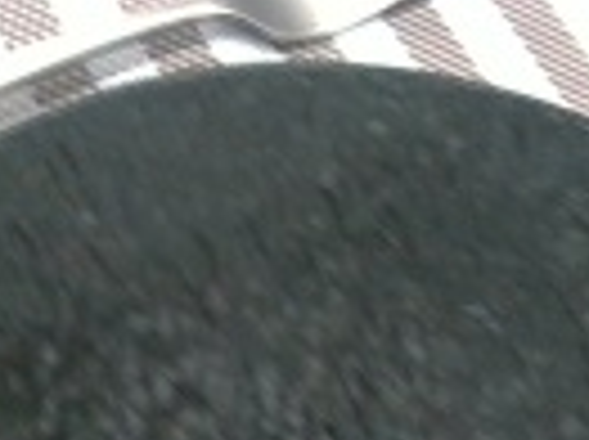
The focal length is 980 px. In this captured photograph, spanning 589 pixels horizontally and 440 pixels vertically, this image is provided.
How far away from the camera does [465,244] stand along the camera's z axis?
0.159 m

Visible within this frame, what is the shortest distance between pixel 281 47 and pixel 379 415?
76 mm

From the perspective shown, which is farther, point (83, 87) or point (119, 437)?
point (83, 87)

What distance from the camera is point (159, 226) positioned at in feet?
0.480

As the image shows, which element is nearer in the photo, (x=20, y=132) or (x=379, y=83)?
(x=20, y=132)

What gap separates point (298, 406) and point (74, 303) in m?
0.037

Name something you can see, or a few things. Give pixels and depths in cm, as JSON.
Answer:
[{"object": "fork", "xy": [123, 29], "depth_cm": 18.3}]

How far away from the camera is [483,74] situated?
0.196 metres

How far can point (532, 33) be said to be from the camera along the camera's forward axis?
20.3cm

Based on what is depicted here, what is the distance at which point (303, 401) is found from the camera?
0.476ft

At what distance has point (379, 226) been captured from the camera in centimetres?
15.7

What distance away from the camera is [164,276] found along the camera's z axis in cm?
14.5

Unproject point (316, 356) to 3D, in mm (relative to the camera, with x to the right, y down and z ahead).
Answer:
(3, 21, 148)

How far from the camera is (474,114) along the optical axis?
0.541 feet

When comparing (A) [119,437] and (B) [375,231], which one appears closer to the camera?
(A) [119,437]

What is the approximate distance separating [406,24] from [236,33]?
0.111ft

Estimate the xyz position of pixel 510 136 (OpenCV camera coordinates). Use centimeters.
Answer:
(3.4, -1.3, 16.5)

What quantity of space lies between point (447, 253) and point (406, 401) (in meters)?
0.025
